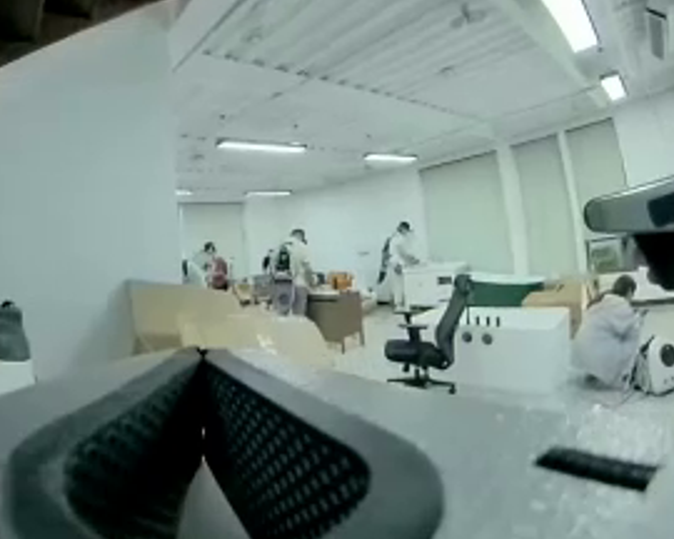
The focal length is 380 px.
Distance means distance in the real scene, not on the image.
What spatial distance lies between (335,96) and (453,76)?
3.694ft

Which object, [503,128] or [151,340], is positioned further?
[503,128]

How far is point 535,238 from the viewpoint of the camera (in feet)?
18.73

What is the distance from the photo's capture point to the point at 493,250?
238.35 inches

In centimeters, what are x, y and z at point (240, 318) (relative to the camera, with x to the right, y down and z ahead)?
(-28.2, 15.5, 114.8)

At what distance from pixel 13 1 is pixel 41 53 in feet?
1.04

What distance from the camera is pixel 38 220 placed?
3.446 feet

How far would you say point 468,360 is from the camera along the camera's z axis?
3792 millimetres

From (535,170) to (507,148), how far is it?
0.52 m

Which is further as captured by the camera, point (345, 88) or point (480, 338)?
point (480, 338)

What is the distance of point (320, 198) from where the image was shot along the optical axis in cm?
608.8

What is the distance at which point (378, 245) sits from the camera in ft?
19.89

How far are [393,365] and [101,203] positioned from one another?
352.8 cm

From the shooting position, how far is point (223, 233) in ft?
17.18

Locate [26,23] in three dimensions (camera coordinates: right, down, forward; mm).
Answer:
(-996, -803, 768)

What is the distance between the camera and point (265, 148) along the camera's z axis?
13.063ft

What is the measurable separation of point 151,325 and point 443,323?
289.1 cm

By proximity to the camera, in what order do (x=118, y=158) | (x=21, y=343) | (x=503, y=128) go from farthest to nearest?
(x=503, y=128)
(x=118, y=158)
(x=21, y=343)

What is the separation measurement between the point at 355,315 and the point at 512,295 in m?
2.10

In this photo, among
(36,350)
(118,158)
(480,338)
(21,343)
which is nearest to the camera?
(21,343)

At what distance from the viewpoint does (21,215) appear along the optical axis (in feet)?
3.27

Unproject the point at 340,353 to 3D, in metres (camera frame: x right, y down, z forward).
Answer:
(0.063, 0.997, 4.755)

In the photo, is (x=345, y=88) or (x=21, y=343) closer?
(x=21, y=343)
